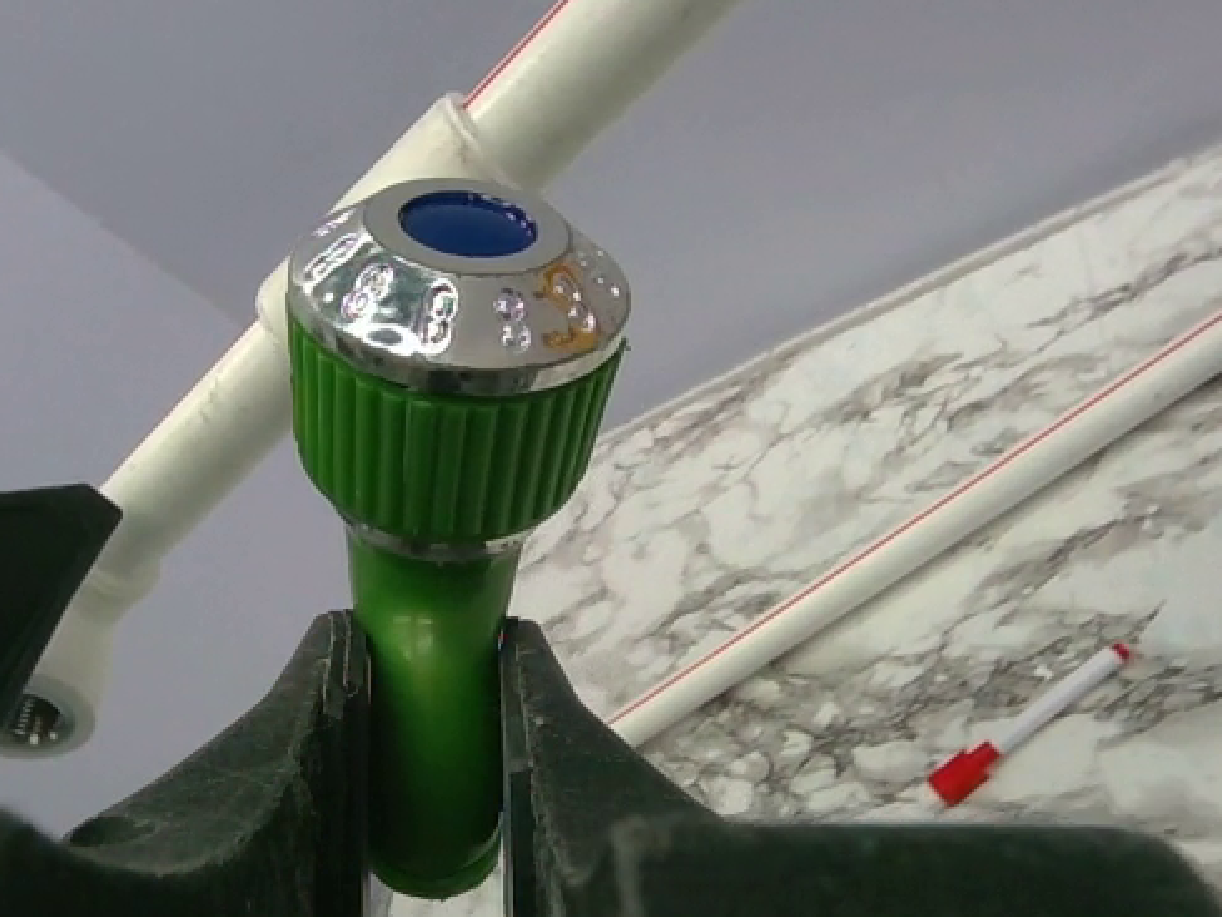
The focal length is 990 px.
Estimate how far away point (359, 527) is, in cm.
11.7
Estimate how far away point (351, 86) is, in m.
0.660
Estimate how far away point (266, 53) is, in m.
0.652
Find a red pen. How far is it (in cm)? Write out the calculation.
Position in the image: (1057, 700)
Opposite edges: (937, 795), (1115, 645)
Span in pixels = √((1115 − 937)² + (795 − 645)²) = 233 px
Physical span ≈ 10.3 cm
Distance from the camera = focal length × physical span ÷ span in pixels = 990 × 10.3 ÷ 233 = 43.8 cm
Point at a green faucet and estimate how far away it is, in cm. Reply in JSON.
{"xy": [431, 452], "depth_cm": 10.3}
